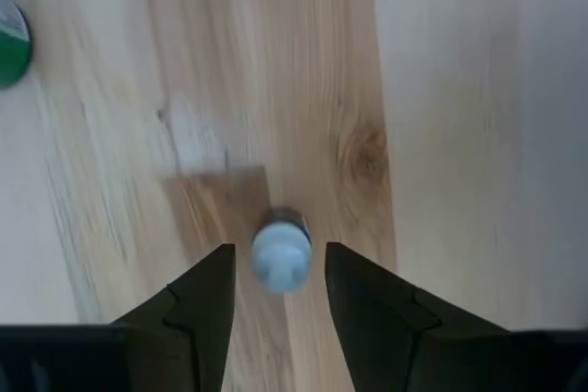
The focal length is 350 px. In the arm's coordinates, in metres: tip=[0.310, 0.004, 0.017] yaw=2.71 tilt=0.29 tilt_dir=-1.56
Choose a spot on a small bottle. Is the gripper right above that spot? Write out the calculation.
Small bottle: at (281, 249)
Spot straight below the gripper: (283, 261)
Error right in the picture ≈ 0.000 m
Error up in the picture ≈ 0.004 m
Picture right, in the arm's axes = (cos(yaw), sin(yaw)) = (cos(2.71), sin(2.71)) = (-0.908, 0.418)
Picture up, in the arm's axes = (-sin(yaw), cos(yaw)) = (-0.418, -0.908)
Move = error right * picture right + error up * picture up = 0.000 * (-0.908, 0.418) + 0.004 * (-0.418, -0.908) = (-0.002, -0.004) m
Goal = tip + move = (0.310, 0.004) + (-0.002, -0.004) = (0.308, 0.000) m
Distance to move = sqrt((-0.002)^2 + (-0.004)^2) = 0.004 m
Lined up (within 0.02 m)? 0.004 < 0.02, so yes
